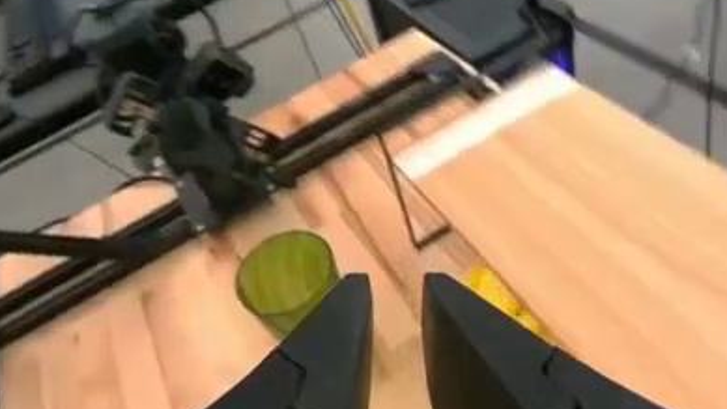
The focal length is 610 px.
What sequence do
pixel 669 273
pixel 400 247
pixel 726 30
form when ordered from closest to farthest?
pixel 669 273, pixel 400 247, pixel 726 30

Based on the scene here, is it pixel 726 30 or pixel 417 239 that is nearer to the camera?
pixel 417 239

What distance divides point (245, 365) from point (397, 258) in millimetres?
206

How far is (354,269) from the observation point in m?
0.71

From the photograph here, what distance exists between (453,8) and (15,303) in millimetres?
1018

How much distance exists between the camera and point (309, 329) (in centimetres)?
8.2

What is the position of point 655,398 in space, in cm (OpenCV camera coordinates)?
(18.3, 12.2, 38.6)

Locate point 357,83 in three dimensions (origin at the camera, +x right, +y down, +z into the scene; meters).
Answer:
(-0.010, -0.191, 0.948)

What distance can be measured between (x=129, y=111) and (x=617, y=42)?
1980mm

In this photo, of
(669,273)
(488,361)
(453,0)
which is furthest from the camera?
(453,0)

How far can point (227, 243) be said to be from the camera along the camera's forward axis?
2.602 feet

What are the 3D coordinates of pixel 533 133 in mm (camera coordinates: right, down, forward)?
(158, -67, 571)

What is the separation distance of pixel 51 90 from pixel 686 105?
173.9 cm

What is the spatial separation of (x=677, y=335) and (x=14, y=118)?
1.07m

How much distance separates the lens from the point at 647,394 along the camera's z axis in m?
0.39

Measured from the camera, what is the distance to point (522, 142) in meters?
0.57

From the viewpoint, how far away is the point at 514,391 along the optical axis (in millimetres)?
67

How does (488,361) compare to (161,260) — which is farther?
(161,260)

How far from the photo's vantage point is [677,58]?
199.8 cm

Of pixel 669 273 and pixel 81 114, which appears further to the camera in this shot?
pixel 81 114

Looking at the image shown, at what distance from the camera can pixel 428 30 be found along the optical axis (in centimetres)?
129.7

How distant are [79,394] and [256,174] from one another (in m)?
0.34

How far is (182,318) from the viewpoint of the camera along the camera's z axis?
725 mm
